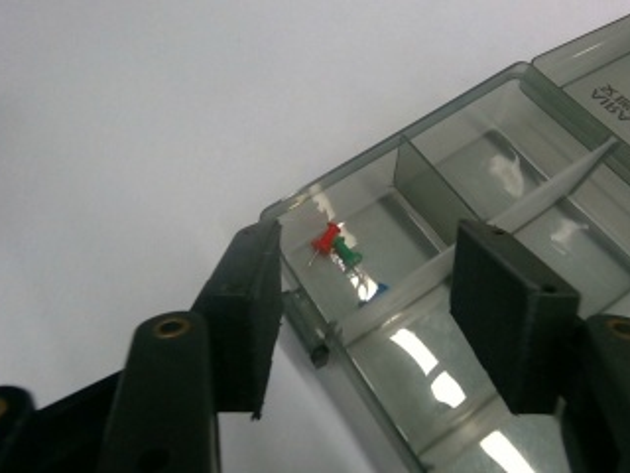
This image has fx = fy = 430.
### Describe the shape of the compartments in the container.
The compartments are rectangular.

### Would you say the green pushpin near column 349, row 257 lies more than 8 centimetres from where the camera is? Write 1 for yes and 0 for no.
1

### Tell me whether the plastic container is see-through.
Yes, it is see-through.

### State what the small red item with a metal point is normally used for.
It is normally used for pinning papers to a board or wall.

